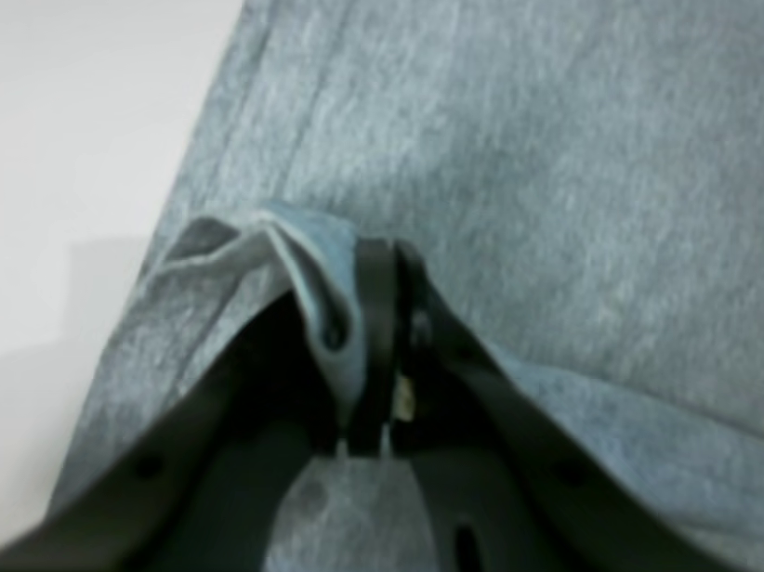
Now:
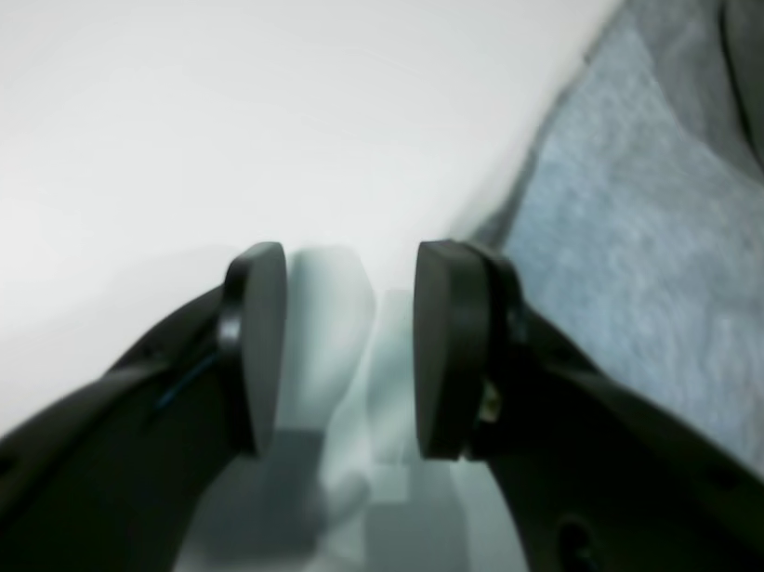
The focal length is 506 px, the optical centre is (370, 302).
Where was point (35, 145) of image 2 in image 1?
out of view
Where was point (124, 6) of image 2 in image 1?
out of view
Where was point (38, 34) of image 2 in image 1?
out of view
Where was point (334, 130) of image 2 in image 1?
out of view
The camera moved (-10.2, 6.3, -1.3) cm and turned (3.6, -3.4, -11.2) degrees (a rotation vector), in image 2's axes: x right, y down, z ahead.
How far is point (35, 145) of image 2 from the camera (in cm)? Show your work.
Match in image 1: out of view, so can't triangulate
Depth ≈ 12.9 cm
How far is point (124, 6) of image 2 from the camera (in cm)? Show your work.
Match in image 1: out of view, so can't triangulate
Depth ≈ 13.3 cm
